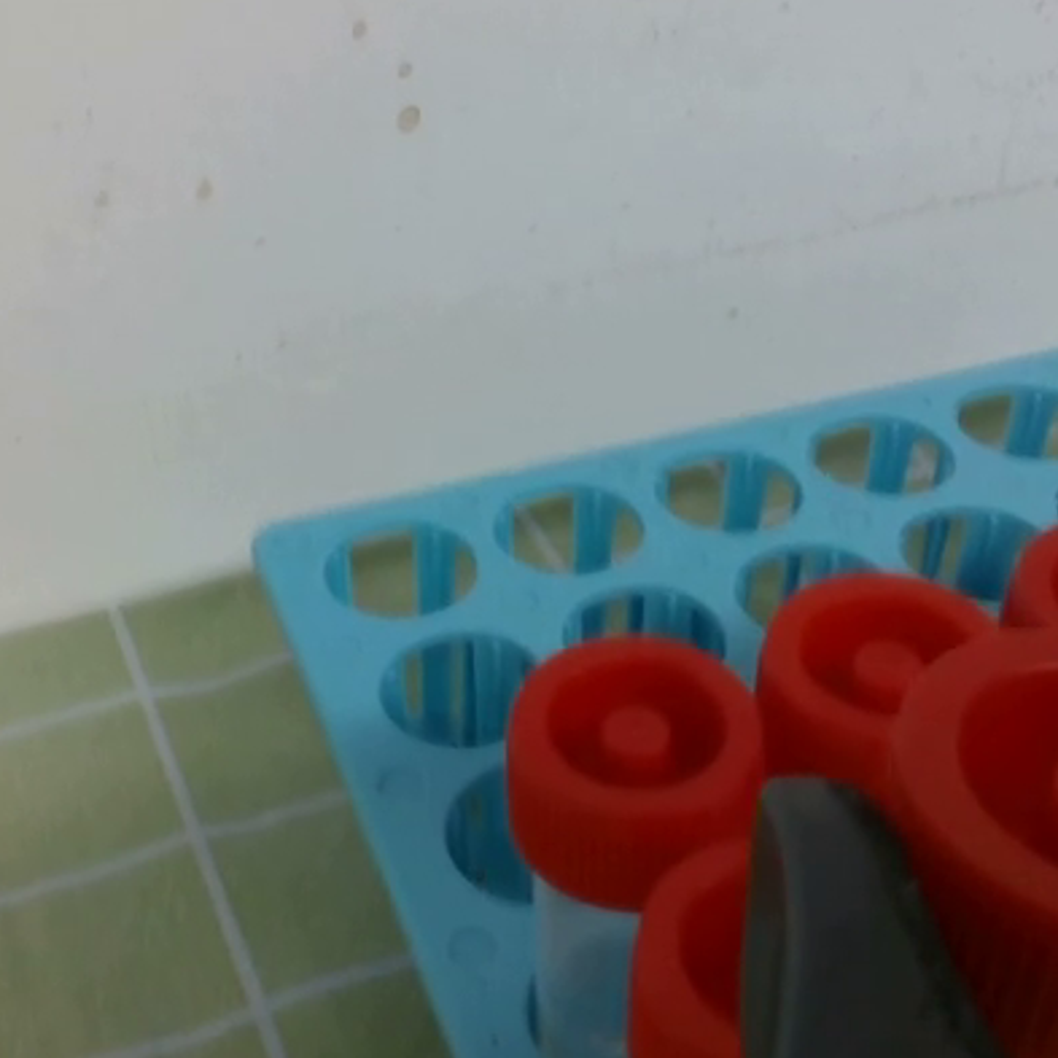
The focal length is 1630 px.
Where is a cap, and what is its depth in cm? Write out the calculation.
Position in the image: (633, 744)
Edges: (633, 636), (633, 908)
Span in the image = 908 - 636 = 272 px
Actual span ~ 3.2 cm
Depth = focal length * actual span / span in the image = 1630 * 3.2 / 272 = 19.2 cm
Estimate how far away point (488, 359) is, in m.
0.358
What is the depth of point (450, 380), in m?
0.358
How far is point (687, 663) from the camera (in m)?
0.193
